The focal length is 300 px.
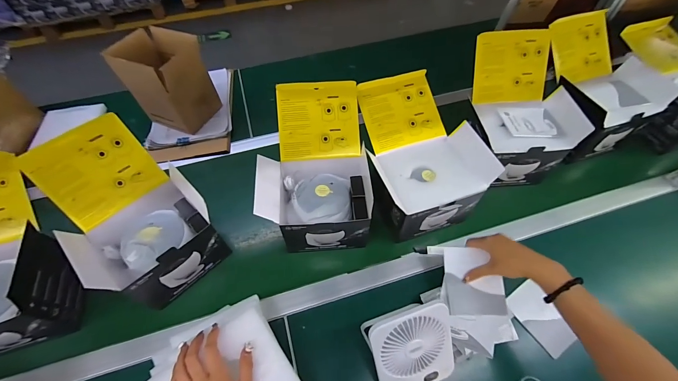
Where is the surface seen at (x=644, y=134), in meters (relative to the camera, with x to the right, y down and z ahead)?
(0.793, -0.146, 0.776)

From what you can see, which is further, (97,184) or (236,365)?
(97,184)

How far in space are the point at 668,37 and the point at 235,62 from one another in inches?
99.38

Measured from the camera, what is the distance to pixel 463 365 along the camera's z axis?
0.923m

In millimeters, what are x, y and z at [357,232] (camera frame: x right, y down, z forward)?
(36, 83, 589)

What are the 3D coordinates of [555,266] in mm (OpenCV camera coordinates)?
(334, 117, 462)

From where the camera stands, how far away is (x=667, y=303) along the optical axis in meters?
0.674

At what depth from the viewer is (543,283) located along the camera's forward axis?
0.457m

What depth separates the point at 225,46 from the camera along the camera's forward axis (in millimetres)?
2390

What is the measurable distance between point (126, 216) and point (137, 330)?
0.867ft

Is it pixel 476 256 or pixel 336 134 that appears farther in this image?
pixel 336 134

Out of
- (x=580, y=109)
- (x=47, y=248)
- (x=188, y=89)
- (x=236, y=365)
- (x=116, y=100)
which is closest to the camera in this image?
(x=236, y=365)

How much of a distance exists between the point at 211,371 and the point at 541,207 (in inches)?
36.68

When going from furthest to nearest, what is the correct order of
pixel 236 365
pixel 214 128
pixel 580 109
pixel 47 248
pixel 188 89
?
pixel 214 128
pixel 188 89
pixel 580 109
pixel 47 248
pixel 236 365

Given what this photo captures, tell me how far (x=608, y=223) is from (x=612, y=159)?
176mm

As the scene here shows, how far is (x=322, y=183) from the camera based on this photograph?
0.607m

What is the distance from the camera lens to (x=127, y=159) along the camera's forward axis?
56.6cm

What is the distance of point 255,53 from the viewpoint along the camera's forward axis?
2.574 m

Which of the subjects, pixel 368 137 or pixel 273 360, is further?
pixel 368 137

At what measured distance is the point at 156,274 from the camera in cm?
51.7

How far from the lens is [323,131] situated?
2.039 feet

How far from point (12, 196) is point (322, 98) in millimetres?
586

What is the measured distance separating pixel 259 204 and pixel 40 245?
37.5 cm
